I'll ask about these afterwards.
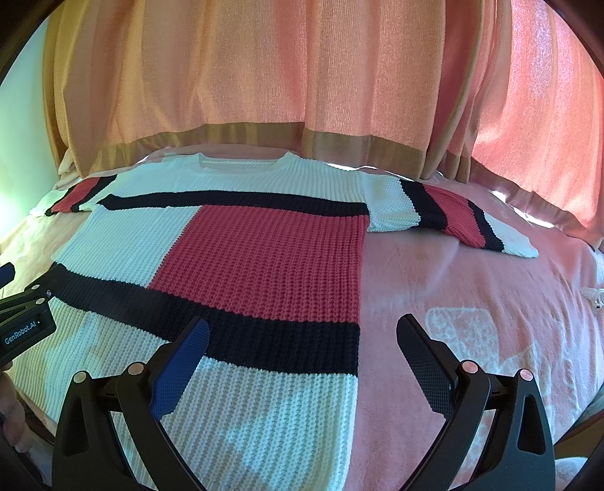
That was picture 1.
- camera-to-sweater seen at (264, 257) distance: 22.2 cm
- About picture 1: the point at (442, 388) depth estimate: 6.2 cm
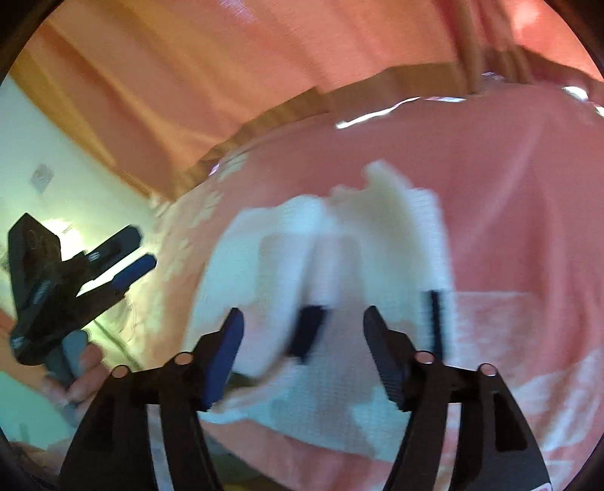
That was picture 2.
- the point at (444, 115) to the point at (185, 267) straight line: 59.2 cm
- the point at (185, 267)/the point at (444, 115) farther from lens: The point at (185, 267)
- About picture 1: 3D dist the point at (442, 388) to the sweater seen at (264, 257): 18.8 cm
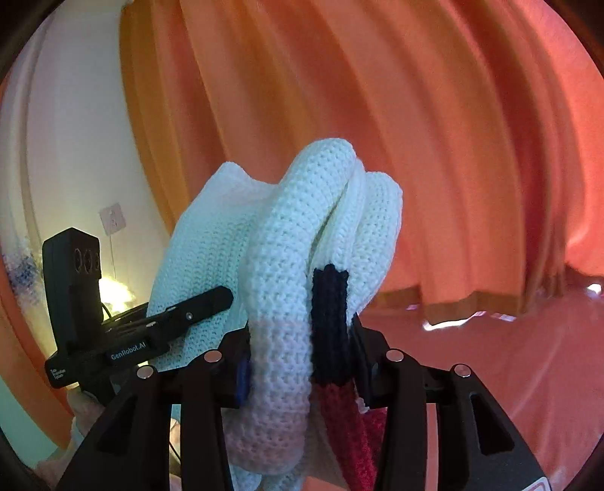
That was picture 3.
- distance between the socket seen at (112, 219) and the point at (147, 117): 43.2 cm
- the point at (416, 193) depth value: 40.4 cm
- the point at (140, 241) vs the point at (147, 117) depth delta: 21.4 cm
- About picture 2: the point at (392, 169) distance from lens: 29.0 cm
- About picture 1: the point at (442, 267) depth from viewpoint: 24.5 cm
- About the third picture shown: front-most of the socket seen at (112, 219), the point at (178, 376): The point at (178, 376)
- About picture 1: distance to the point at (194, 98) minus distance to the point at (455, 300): 16.1 cm
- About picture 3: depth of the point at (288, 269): 9.3 cm
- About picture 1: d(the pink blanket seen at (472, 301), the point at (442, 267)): 5.7 cm
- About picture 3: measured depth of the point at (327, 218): 10.6 cm
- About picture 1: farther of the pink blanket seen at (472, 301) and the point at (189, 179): The point at (189, 179)
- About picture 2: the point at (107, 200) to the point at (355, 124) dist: 88.0 cm
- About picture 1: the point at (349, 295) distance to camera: 19.3 cm
